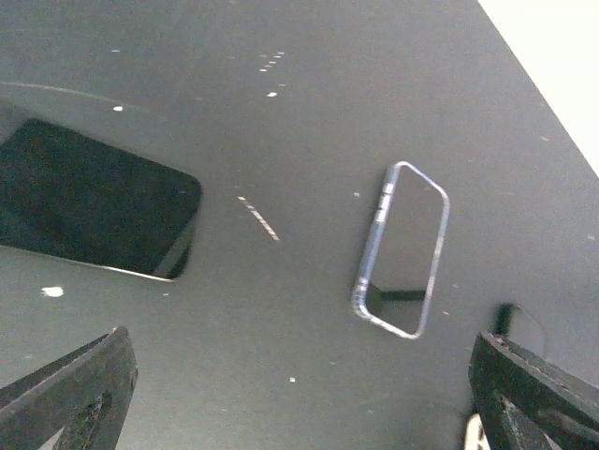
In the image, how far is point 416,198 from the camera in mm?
349

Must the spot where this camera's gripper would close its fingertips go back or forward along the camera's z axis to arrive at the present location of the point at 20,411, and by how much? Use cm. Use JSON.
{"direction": "back", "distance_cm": 3.7}

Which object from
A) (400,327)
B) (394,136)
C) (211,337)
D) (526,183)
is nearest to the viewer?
(211,337)

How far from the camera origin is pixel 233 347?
0.780ft

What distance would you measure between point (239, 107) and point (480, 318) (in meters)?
0.316

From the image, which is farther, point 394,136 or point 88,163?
point 394,136

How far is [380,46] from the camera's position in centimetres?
37.4

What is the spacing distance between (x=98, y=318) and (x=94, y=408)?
0.443 ft

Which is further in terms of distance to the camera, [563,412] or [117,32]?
[117,32]

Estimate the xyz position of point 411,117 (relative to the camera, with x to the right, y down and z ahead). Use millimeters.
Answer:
(115, -114, 378)

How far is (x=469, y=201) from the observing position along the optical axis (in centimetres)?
40.7

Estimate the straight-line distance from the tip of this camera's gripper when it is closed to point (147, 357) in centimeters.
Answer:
15.0

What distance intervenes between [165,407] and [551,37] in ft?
2.131

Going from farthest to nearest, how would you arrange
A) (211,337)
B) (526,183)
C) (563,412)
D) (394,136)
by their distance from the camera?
(526,183)
(394,136)
(211,337)
(563,412)

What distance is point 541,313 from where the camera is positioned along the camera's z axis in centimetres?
44.8

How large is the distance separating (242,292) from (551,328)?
417 mm

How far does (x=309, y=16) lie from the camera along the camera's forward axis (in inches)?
12.88

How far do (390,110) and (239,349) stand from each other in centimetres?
26.5

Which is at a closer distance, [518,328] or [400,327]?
[400,327]

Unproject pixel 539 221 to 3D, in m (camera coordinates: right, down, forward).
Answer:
(0.320, -0.008, 0.487)

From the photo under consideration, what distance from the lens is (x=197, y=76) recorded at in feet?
0.846

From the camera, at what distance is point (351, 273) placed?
30.0 centimetres

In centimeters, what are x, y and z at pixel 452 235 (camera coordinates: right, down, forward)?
(15.8, 0.8, 38.0)

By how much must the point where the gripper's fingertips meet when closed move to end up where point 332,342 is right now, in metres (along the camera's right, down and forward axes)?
(0.024, 0.054, 0.183)

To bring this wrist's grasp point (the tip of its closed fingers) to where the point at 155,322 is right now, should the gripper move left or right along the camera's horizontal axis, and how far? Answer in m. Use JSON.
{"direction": "left", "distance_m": 0.086}

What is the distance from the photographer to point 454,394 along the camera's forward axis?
0.340m

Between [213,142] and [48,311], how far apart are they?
0.466 ft
